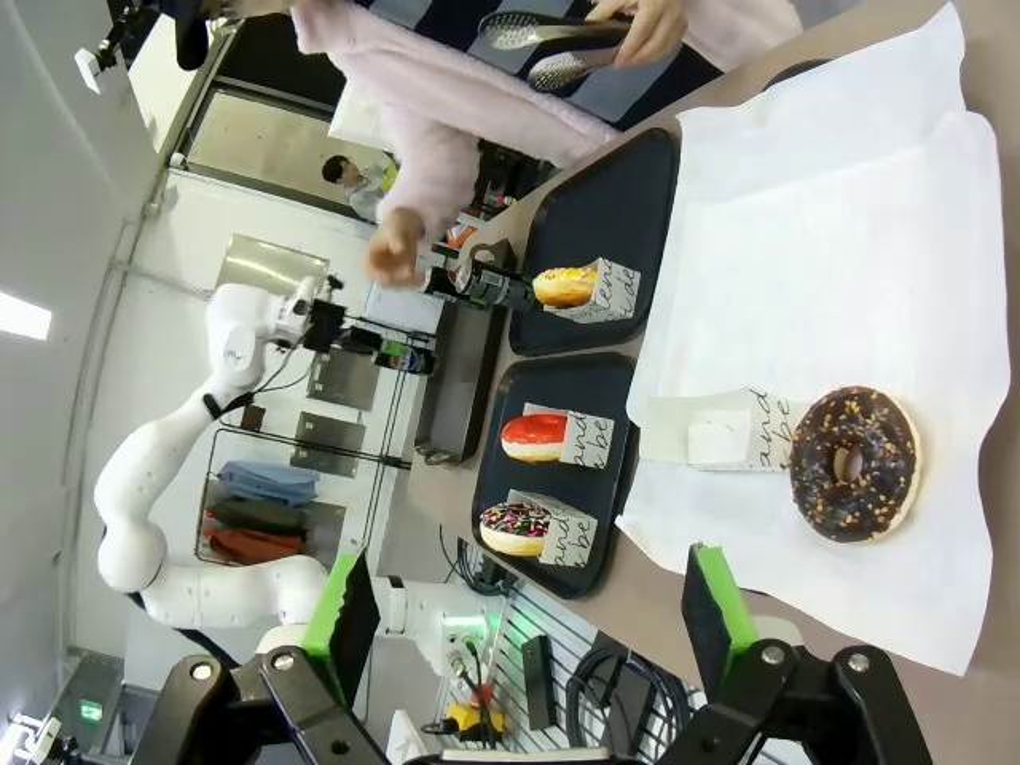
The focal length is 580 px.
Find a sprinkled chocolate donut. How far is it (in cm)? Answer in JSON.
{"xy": [515, 526], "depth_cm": 54.4}
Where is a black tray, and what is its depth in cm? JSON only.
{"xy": [590, 383], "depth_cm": 61.2}
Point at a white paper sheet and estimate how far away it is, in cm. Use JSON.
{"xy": [834, 258], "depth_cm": 34.6}
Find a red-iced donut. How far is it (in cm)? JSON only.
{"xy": [533, 437], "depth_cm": 58.0}
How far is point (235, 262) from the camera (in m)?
3.82
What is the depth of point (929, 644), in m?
0.23
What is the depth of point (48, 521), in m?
2.96
